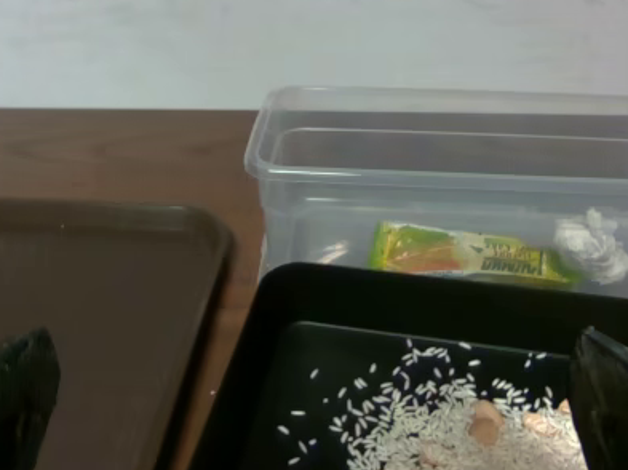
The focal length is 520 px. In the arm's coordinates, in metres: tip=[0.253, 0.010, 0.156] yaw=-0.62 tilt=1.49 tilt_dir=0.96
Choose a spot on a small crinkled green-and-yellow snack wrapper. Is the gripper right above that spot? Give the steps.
Small crinkled green-and-yellow snack wrapper: at (417, 250)
Going straight down, the gripper lands: below the picture
Error right in the picture ≈ 0.063 m
Error up in the picture ≈ 0.196 m
Picture right, in the arm's axes = (cos(yaw), sin(yaw)) = (cos(-0.62), sin(-0.62)) = (0.814, -0.581)
Picture up, in the arm's axes = (-sin(yaw), cos(yaw)) = (0.581, 0.814)
Move = error right × picture right + error up × picture up = 0.063 × (0.814, -0.581) + 0.196 × (0.581, 0.814) = (0.165, 0.123) m
New position = tip + move = (0.253, 0.010) + (0.165, 0.123) = (0.418, 0.133) m
Length of the move = √(0.165² + 0.123²) = 0.206 m
Lined up (within 0.02 m)? 0.206 ≥ 0.02, so no
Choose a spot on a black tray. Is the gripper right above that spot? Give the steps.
Black tray: at (336, 315)
Going straight down, the gripper lands: below the picture
Error right in the picture ≈ 0.011 m
Error up in the picture ≈ 0.175 m
Picture right, in the arm's axes = (cos(yaw), sin(yaw)) = (cos(-0.62), sin(-0.62)) = (0.814, -0.581)
Picture up, in the arm's axes = (-sin(yaw), cos(yaw)) = (0.581, 0.814)
Move = error right × picture right + error up × picture up = 0.011 × (0.814, -0.581) + 0.175 × (0.581, 0.814) = (0.111, 0.136) m
New position = tip + move = (0.253, 0.010) + (0.111, 0.136) = (0.364, 0.146) m
Length of the move = √(0.111² + 0.136²) = 0.176 m
Lined up (within 0.02 m)? 0.176 ≥ 0.02, so no
